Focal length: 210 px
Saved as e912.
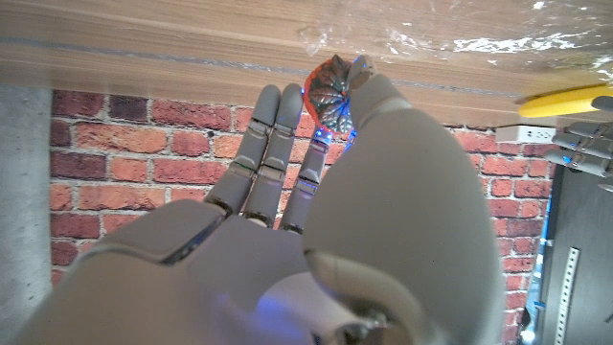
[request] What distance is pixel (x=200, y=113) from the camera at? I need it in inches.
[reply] 22.1
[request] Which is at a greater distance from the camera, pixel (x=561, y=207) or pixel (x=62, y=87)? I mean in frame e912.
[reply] pixel (x=561, y=207)
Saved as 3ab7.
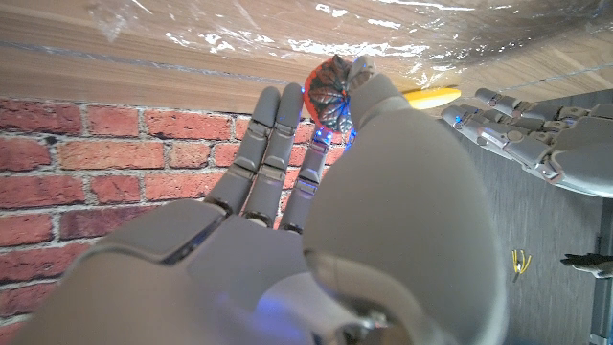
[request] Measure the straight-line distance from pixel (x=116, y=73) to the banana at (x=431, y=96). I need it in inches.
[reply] 20.7
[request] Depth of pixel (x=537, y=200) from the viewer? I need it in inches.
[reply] 54.8
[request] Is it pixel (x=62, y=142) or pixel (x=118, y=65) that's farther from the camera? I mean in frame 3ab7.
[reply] pixel (x=62, y=142)
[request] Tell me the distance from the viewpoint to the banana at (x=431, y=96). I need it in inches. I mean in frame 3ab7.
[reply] 16.2
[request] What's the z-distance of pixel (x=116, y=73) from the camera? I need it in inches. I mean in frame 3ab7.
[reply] 12.1
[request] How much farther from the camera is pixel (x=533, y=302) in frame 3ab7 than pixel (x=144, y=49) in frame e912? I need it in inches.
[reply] 45.1
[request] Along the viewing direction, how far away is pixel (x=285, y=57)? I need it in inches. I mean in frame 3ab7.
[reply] 10.7
